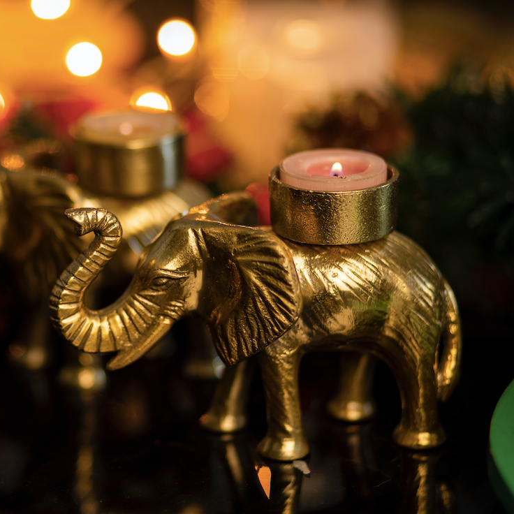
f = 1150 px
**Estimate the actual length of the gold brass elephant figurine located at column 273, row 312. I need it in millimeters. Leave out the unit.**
144

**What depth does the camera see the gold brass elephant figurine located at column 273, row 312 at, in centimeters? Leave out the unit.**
40.0

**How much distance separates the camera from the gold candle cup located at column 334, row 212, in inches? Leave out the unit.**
15.5

